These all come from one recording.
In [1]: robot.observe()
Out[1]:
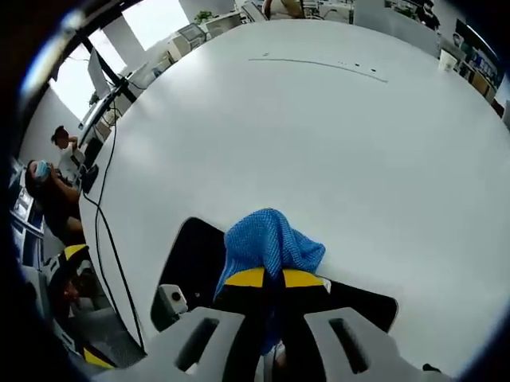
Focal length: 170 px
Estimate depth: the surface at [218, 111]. Approximately 23.2 centimetres
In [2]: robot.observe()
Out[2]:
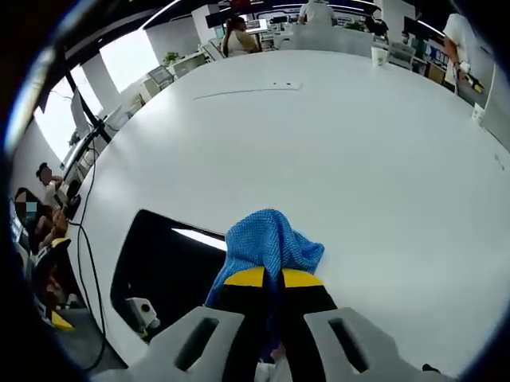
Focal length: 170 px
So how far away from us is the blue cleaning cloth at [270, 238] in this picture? Approximately 11.1 centimetres
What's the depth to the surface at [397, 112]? Approximately 22.9 centimetres
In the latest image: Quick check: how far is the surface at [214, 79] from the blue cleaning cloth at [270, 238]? Approximately 61.3 centimetres
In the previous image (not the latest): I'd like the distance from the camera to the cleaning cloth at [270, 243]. Approximately 10.9 centimetres
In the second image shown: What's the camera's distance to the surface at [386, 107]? Approximately 24.3 centimetres
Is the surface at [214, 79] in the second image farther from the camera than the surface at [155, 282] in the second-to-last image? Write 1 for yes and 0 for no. 1
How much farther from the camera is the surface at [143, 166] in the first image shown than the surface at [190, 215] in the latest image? 5.4 centimetres
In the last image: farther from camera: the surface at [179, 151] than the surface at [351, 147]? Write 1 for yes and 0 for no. 1
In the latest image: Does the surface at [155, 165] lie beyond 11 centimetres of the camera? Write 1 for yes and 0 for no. 1
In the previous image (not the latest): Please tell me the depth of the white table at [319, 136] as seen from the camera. Approximately 17.5 centimetres
